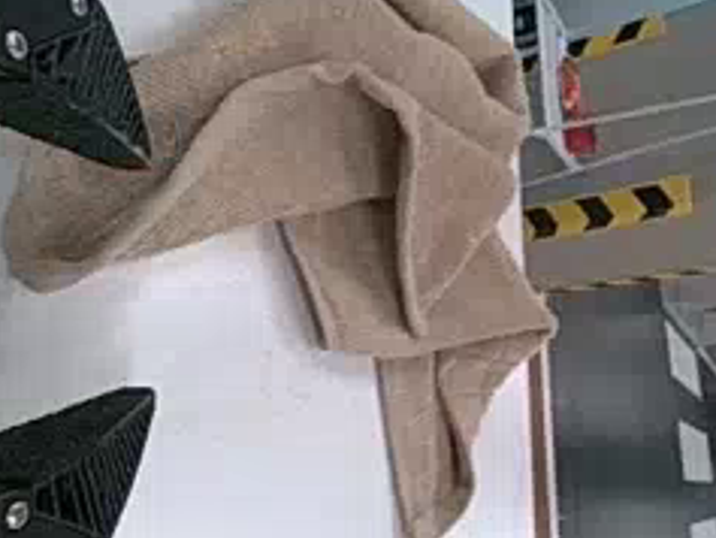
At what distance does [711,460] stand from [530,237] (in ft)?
21.20

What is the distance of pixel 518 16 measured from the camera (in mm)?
2588

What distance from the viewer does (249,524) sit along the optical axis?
26.6cm

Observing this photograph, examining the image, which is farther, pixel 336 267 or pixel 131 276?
pixel 336 267

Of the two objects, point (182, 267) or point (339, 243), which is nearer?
point (182, 267)

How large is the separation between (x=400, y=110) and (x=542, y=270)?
2.49 metres

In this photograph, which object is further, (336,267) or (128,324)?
(336,267)

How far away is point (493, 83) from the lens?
0.41 meters

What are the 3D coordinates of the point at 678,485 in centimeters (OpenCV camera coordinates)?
(276.5, 186.5, 547.9)

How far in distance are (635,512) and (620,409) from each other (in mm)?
660

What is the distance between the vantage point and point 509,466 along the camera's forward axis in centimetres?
48.4

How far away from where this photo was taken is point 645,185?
2065mm

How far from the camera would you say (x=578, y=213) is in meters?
2.19

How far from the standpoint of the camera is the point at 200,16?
11.33 inches

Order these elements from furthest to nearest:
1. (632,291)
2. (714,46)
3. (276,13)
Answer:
1. (632,291)
2. (714,46)
3. (276,13)

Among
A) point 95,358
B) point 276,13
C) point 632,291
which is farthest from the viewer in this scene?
point 632,291

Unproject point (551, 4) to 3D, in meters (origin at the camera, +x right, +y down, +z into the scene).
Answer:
(0.656, -0.894, 2.188)

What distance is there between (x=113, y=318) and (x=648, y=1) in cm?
246.0

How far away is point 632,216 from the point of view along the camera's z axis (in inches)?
82.41

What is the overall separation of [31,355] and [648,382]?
5488 millimetres

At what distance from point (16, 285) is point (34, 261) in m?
0.01

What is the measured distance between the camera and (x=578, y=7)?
7.690 feet

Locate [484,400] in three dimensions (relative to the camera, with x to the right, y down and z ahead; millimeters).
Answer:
(83, 85, 421)
